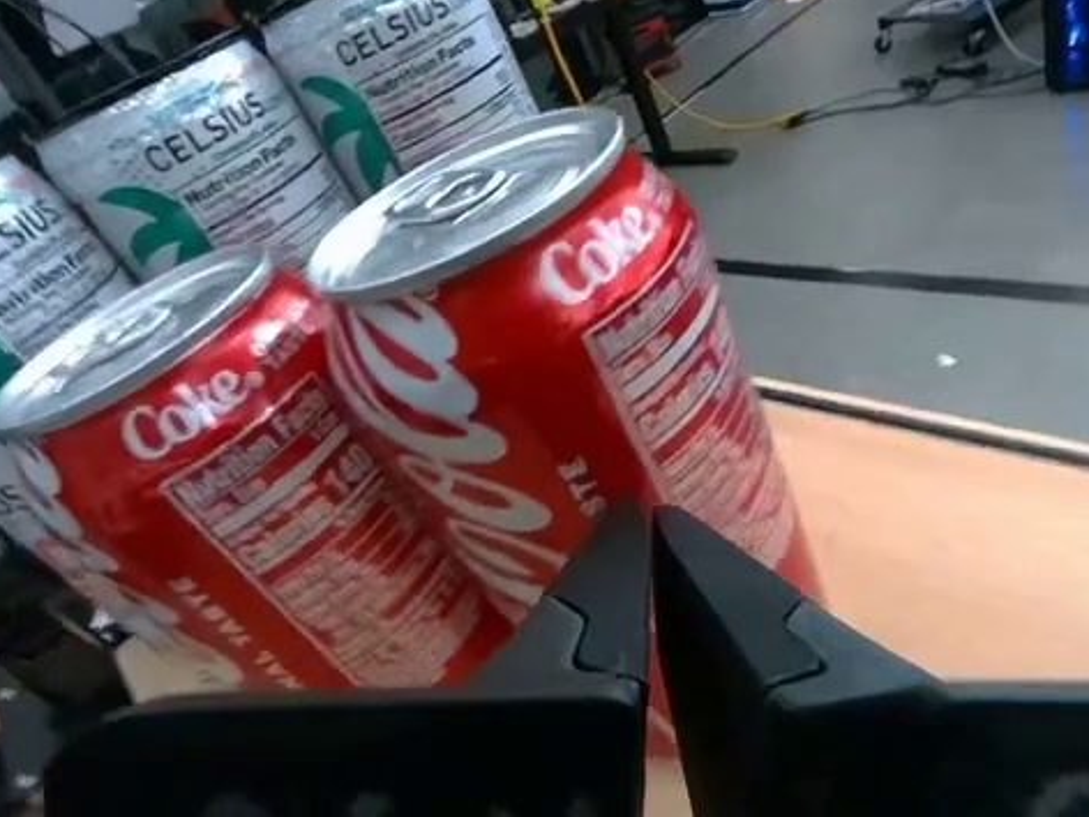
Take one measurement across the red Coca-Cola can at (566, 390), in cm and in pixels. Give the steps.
True size ≈ 6.1 cm
Opposite edges: (377, 454), (732, 336)
Apparent size = √((732 - 377)² + (454 - 336)²) = 374 px
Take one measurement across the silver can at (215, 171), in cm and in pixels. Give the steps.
True size ≈ 5.0 cm
Opposite edges: (106, 238), (302, 119)
Apparent size = √((302 - 106)² + (238 - 119)²) = 229 px
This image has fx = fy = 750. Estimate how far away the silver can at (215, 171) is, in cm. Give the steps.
Depth = focal length × true size / apparent size = 750 × 5.0 / 229 = 16.4 cm
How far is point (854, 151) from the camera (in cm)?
250.9
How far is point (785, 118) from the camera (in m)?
2.934
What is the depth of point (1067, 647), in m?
0.148
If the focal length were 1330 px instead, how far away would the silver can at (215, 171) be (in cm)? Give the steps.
Depth = focal length × true size / apparent size = 1330 × 5.0 / 229 = 29.0 cm
